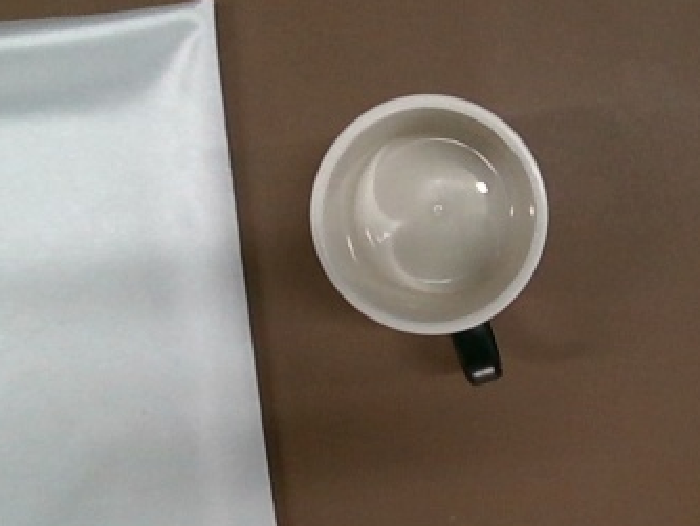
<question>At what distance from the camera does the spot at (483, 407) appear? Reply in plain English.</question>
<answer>The spot at (483, 407) sits 41.8 cm from the camera.</answer>
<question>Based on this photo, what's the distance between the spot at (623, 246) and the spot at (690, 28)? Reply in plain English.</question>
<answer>distance from the spot at (623, 246) to the spot at (690, 28) is roughly 11.2 cm</answer>
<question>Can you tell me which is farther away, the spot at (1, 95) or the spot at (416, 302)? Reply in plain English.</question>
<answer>Between the spot at (1, 95) and the spot at (416, 302), the object deeper in the scene is the spot at (1, 95).</answer>
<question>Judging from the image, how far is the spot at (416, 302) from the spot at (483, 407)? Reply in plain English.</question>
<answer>Taking depth into account, the spot at (416, 302) and the spot at (483, 407) are 7.7 cm apart.</answer>
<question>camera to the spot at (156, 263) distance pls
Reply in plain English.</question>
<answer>The spot at (156, 263) is at a depth of 43.9 cm.</answer>
